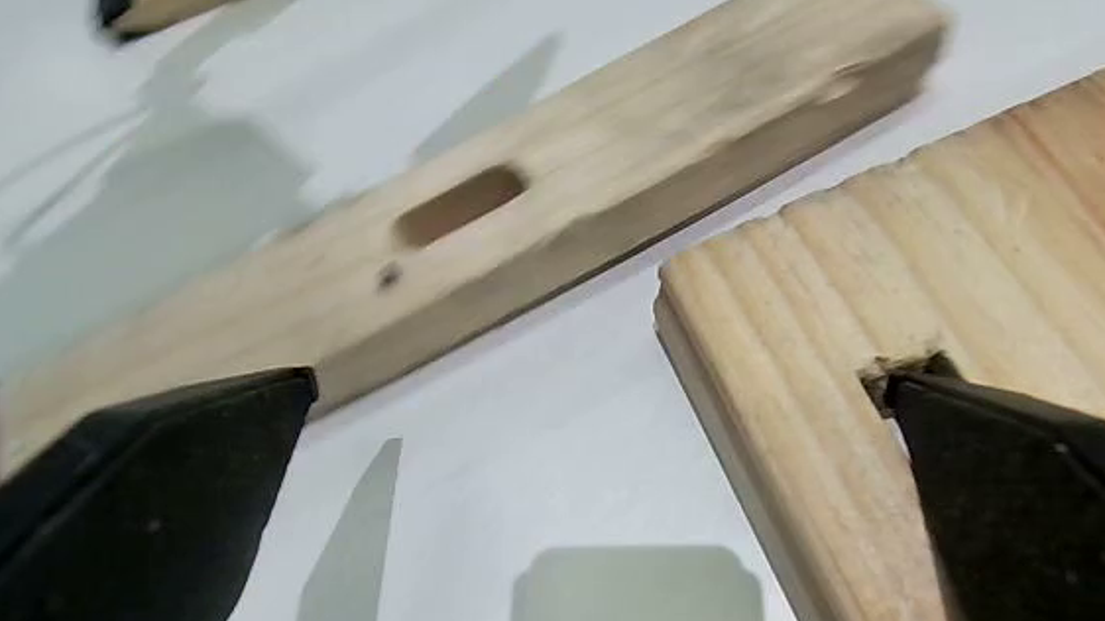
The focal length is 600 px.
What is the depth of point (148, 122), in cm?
19.1
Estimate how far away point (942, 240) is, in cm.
10.6
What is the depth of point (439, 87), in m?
0.177
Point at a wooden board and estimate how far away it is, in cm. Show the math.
Location: (736, 97)
Endpoints: (427, 163), (508, 317)
Size in pixels = √((508 − 427)² + (317 − 163)²) = 174 px
True size ≈ 3.9 cm
Depth = focal length × true size / size in pixels = 600 × 3.9 / 174 = 13.4 cm
